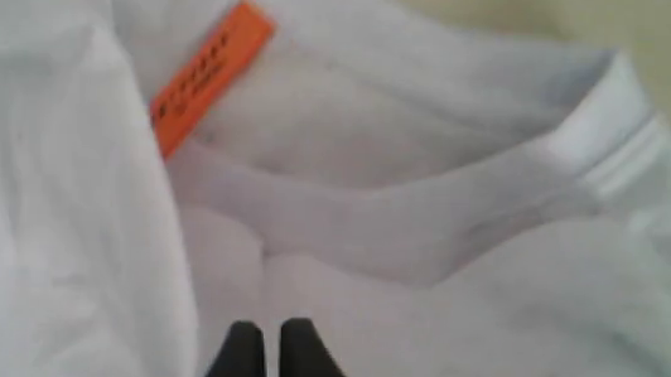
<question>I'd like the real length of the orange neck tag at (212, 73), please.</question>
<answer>5.0 cm</answer>
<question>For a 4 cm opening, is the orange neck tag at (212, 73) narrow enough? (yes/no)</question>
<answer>yes</answer>
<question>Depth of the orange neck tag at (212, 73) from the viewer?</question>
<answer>19.1 cm</answer>
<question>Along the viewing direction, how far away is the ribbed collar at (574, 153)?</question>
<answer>17.0 cm</answer>
